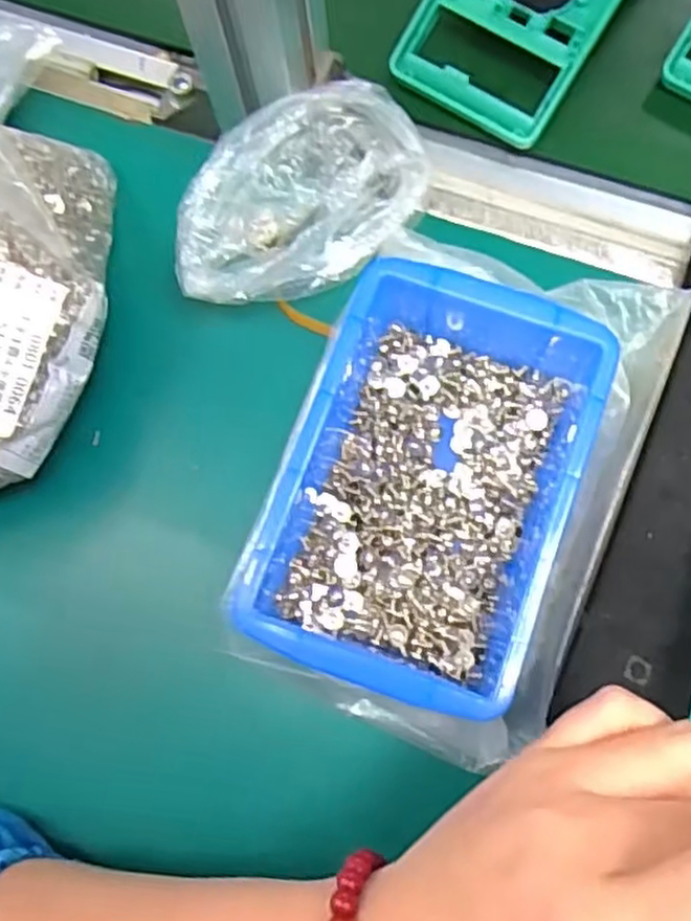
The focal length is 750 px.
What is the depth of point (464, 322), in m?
0.260
